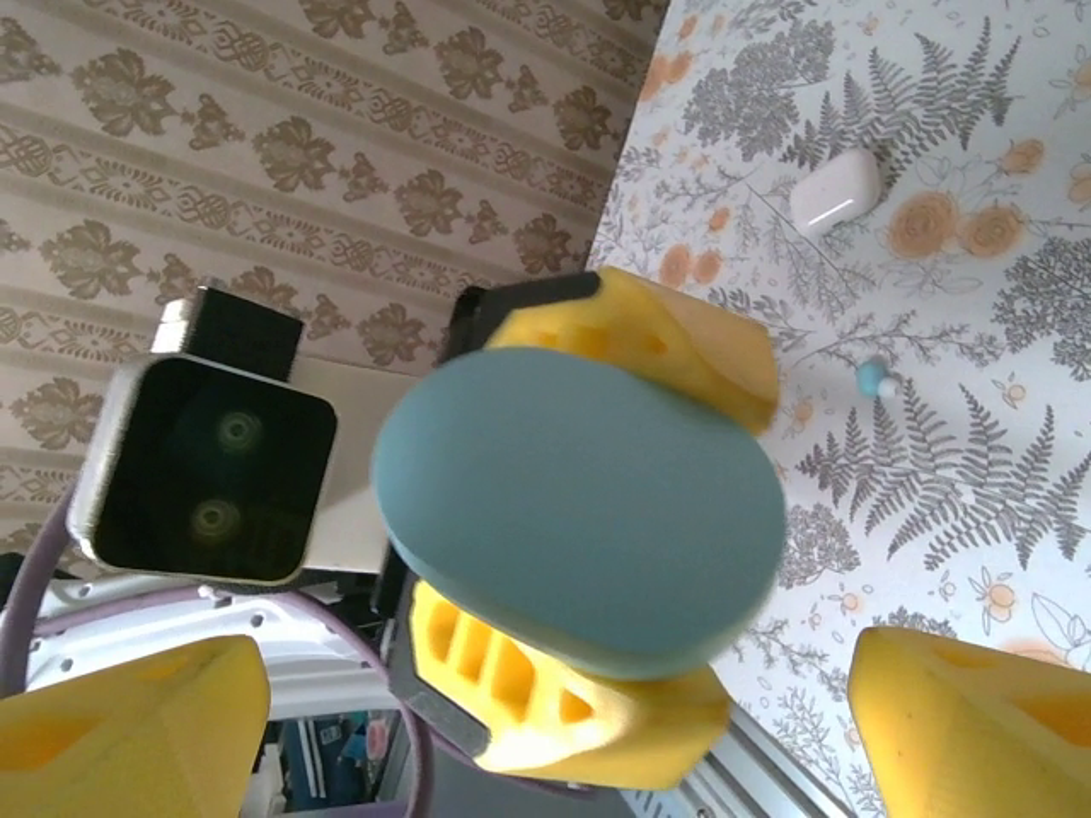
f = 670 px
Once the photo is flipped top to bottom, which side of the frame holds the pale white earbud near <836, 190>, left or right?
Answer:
right
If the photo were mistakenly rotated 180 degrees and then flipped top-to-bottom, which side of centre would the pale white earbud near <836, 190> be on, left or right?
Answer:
left
